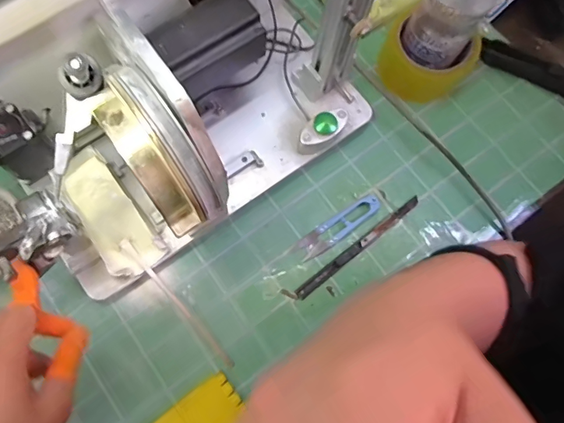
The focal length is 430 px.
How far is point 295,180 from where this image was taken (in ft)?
1.545

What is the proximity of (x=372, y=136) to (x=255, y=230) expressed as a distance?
170mm

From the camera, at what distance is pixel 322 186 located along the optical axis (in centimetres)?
46.8

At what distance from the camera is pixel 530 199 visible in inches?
19.06

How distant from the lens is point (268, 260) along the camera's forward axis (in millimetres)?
445

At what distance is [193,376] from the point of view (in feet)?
1.325

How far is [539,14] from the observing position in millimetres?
553

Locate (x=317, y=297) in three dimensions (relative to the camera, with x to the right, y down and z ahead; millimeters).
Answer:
(35, 86, 437)

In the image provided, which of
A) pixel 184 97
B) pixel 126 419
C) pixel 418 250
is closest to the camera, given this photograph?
pixel 184 97

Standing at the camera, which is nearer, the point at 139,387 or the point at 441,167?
the point at 139,387

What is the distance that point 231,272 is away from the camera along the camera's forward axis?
0.438 metres

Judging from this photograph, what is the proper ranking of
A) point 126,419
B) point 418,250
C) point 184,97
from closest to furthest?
point 184,97 → point 126,419 → point 418,250

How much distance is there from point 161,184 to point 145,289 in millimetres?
193

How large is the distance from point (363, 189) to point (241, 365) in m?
0.221

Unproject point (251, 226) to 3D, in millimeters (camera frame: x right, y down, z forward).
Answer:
(-33, 16, 454)

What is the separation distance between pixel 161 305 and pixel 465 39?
1.316ft

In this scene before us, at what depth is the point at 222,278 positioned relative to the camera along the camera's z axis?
0.435 m

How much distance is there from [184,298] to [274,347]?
0.099 m

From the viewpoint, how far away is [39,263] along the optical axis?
0.332 m

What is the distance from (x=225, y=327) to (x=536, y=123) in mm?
413

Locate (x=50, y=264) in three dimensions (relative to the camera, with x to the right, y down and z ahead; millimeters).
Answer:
(-183, 42, 331)

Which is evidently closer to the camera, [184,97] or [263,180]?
[184,97]

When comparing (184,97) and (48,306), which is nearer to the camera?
(184,97)
